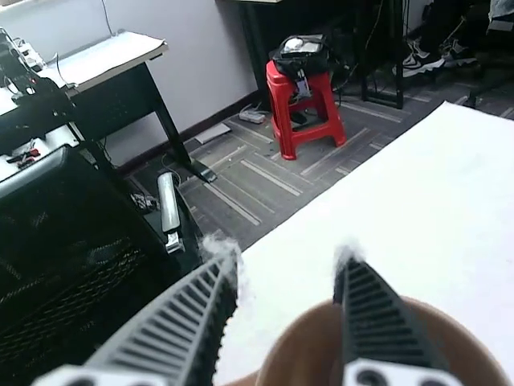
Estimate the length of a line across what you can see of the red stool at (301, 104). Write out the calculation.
Physical size ~ 26.2 cm
Endpoints: (273, 113), (332, 95)
Size in the image = sqrt((332 - 273)**2 + (113 - 95)**2) = 62 px
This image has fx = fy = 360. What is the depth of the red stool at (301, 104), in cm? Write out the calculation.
Distance = focal length * physical size / size in the image = 360 * 26.2 / 62 = 152.1 cm
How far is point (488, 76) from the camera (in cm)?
179.8
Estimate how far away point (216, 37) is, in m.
1.91
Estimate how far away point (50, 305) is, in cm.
60.6
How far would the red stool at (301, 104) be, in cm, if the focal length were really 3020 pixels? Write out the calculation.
Distance = focal length * physical size / size in the image = 3020 * 26.2 / 62 = 1276.2 cm
